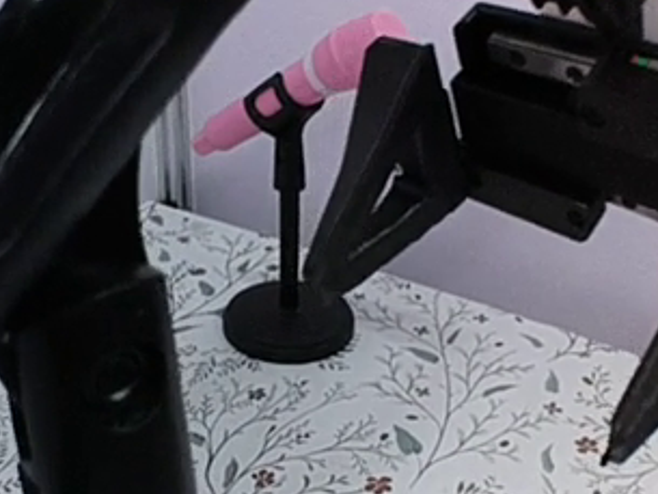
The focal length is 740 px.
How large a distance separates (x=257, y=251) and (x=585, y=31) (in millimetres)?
581

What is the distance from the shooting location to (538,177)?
228 millimetres

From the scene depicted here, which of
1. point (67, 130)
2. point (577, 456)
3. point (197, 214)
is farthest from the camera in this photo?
point (197, 214)

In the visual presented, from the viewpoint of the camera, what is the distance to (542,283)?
2.302 ft

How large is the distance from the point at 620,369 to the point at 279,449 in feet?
0.996

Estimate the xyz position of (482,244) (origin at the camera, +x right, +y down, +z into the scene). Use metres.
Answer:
(0.152, -0.003, 0.721)

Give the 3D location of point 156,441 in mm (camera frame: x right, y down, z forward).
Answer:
(-21, 24, 86)

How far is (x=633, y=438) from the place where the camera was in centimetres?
14.7

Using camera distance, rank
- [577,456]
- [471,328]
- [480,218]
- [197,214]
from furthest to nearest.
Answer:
1. [197,214]
2. [480,218]
3. [471,328]
4. [577,456]

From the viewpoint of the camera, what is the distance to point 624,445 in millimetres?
146

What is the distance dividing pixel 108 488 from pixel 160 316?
0.077 feet

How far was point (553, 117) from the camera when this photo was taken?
0.212 m

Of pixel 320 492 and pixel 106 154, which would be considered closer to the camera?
pixel 106 154

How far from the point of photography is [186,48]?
0.202ft

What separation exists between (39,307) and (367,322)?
0.578m

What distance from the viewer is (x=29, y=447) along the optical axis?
0.272 feet

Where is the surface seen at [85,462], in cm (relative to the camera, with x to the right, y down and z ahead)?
(-2.9, 2.6, 8.2)

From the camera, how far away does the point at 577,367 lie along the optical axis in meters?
0.595

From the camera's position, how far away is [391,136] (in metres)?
0.207

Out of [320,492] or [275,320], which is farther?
[275,320]

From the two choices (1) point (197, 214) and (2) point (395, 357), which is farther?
(1) point (197, 214)

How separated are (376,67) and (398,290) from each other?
0.493 metres

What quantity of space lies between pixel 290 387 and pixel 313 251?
1.196 feet
